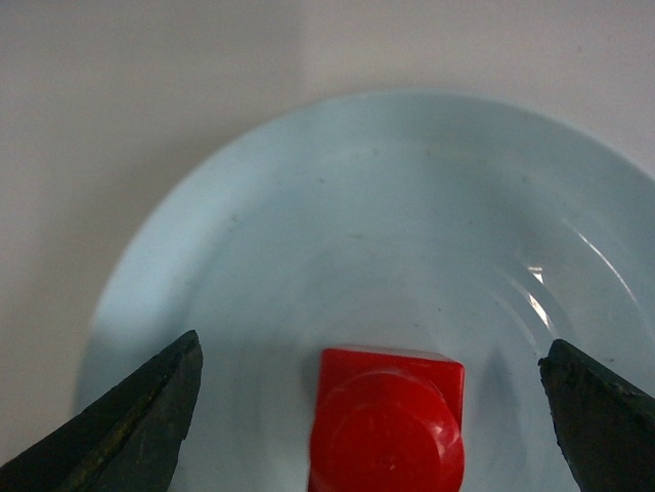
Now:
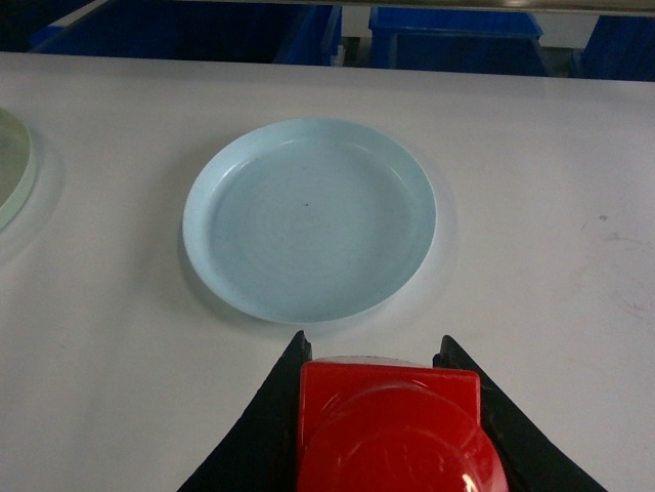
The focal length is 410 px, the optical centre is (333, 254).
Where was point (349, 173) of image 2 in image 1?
[436, 232]
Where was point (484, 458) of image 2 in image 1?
on the gripper
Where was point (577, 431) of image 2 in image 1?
out of view
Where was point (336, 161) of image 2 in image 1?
[397, 198]
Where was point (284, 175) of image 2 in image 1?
[276, 258]
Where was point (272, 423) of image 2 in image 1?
on the gripper
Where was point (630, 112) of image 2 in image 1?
out of view
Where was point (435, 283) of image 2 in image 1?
out of view
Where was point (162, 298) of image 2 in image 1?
out of view
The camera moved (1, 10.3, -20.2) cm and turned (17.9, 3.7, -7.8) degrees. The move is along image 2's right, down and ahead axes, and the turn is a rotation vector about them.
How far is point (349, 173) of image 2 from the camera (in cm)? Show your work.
Match in image 1: (436, 232)
Lens distortion: small
With the camera's turn undone = (436, 232) rotated by (-17.9, -3.7, 7.8) degrees = (405, 375)
Shift in y = 375 - 173 = 202 px
Pixels from centre = 375 - 254 = 121 px
Depth = (focal length × move down - pixels from centre × move ahead) / shift = (410 × 10.3 - 121 × (-20.2)) / 202 = (4223 - (-2444.2)) / 202 = 6667.2 / 202 = 33.0 cm
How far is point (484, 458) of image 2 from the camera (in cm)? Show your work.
Match in image 1: it moves with the camera, so can't triangulate
Depth ≈ 6.0 cm
